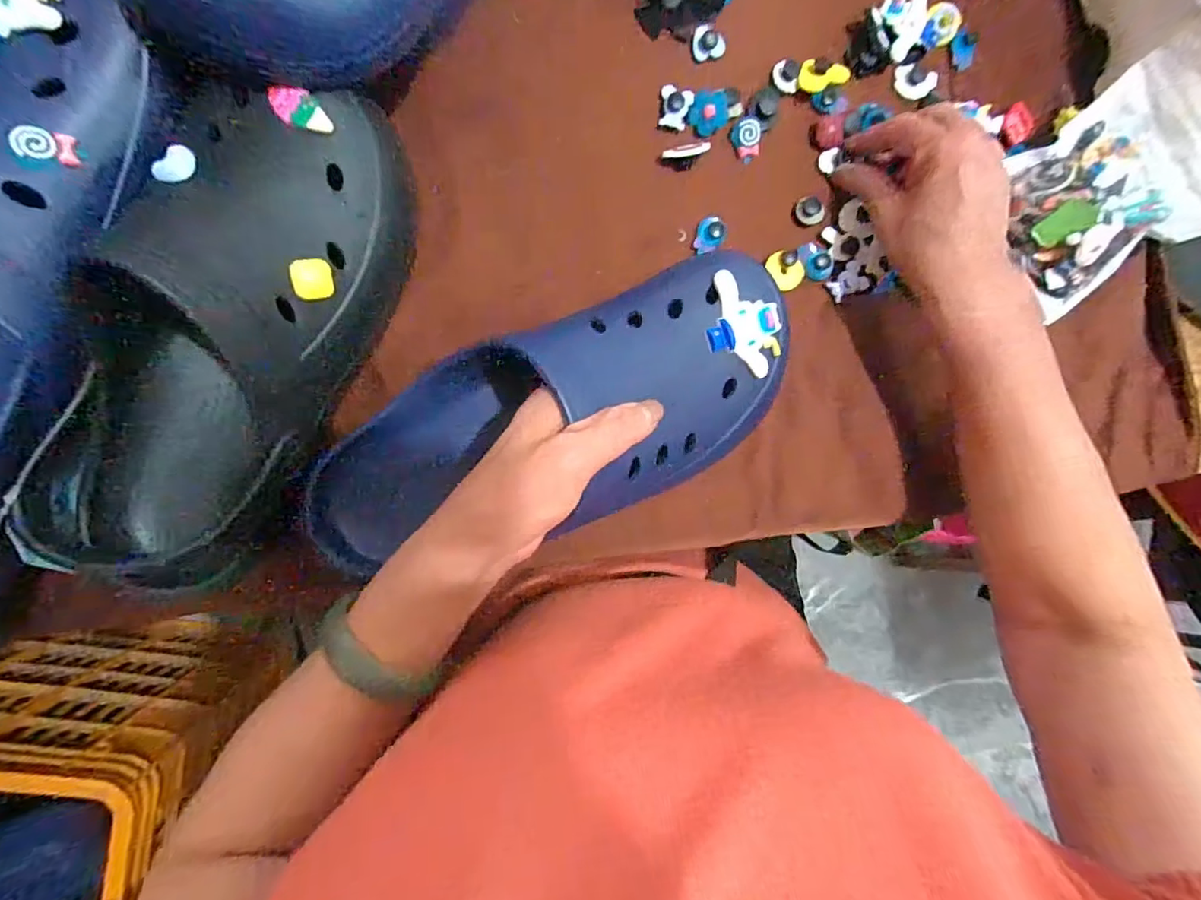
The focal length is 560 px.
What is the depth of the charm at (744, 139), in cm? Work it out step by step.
Opposite edges: (746, 115), (746, 162)
Actual size ≈ 2.9 cm
Size in pixels = 162 - 115 = 47 px
Distance = focal length · actual size / size in pixels = 560 · 2.9 / 47 = 34.6 cm
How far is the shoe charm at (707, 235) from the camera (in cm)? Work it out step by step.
Opposite edges: (708, 216), (708, 252)
Actual size ≈ 2.3 cm
Size in pixels = 252 - 216 = 36 px
Distance = focal length · actual size / size in pixels = 560 · 2.3 / 36 = 35.8 cm
